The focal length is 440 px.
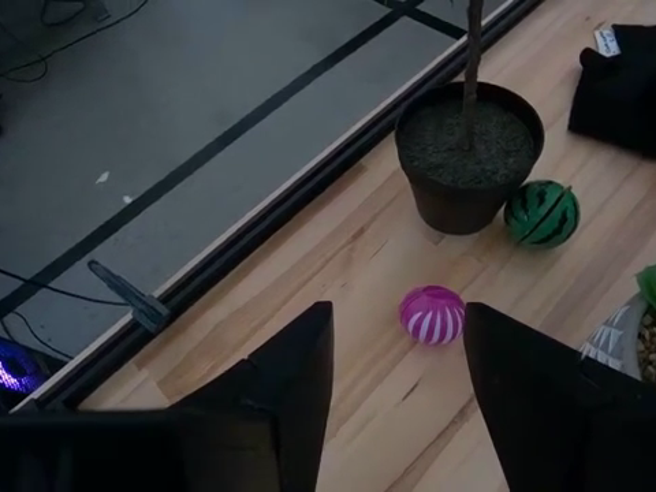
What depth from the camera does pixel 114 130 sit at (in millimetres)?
1931

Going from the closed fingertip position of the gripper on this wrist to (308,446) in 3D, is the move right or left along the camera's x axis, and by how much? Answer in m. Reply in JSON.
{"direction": "left", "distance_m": 0.022}

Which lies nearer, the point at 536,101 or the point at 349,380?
the point at 349,380

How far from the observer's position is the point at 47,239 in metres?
1.679

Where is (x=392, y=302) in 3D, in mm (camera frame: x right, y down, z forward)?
(59, 51, 396)

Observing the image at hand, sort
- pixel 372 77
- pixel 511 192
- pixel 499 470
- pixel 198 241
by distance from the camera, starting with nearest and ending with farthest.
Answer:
pixel 499 470 < pixel 511 192 < pixel 198 241 < pixel 372 77

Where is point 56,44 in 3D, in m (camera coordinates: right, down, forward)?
(-1.321, -0.985, 2.259)

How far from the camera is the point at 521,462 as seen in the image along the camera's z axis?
2.93 inches

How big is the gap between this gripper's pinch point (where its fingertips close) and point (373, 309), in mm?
291

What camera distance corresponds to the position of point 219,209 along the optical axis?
164.5 centimetres

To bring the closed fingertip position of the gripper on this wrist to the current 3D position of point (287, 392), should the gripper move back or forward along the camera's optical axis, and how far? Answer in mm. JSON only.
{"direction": "back", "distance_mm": 43}

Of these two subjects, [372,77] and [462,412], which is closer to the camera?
[462,412]

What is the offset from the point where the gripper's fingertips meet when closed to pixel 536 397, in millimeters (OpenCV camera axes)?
(15, 4, -40)

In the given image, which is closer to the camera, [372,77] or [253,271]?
[253,271]

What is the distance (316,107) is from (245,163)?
387 millimetres

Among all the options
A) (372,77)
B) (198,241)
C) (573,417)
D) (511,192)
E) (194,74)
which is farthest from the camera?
(194,74)

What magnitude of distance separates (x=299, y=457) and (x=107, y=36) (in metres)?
2.693

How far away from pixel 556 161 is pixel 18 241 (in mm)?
1853

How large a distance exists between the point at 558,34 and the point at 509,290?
380 mm

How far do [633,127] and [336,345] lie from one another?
0.368 metres

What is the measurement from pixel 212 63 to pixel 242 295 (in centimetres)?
194.3

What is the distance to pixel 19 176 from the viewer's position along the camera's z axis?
1.854 metres

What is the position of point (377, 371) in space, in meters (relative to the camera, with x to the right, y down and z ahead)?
(0.042, 0.105, 0.369)

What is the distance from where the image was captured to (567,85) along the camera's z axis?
50.2cm

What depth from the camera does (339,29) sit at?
6.904ft

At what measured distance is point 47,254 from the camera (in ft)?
5.405

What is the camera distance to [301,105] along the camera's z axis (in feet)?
6.135
